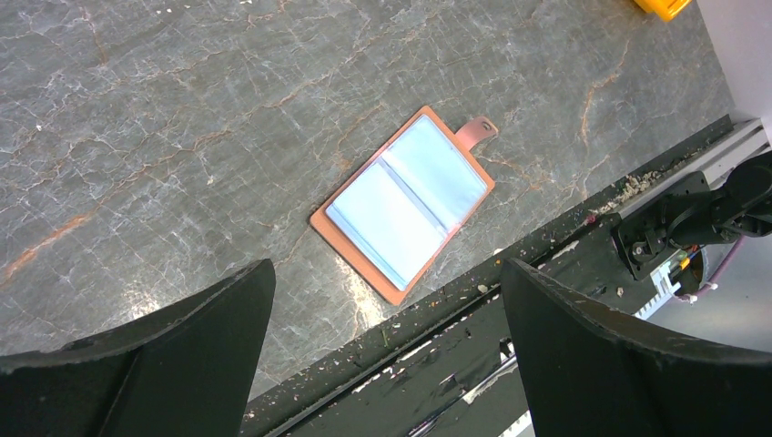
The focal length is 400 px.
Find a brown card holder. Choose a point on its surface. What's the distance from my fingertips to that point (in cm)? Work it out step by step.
Where the fingertips would meet: pixel (386, 269), depth ≈ 14.9 cm
Brown card holder: pixel (478, 129), depth ≈ 36.7 cm
Forward = object depth - fingertip depth = 36.7 - 14.9 = 21.8 cm
Right of the fingertips ≈ 8.2 cm
Down from the fingertips ≈ -10.3 cm
Distance = √(forward² + right² + down²) = √(21.8² + 8.2² + (-10.3)²) = 25.5 cm
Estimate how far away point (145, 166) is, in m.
0.275
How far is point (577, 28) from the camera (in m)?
0.472
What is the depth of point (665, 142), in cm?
51.7
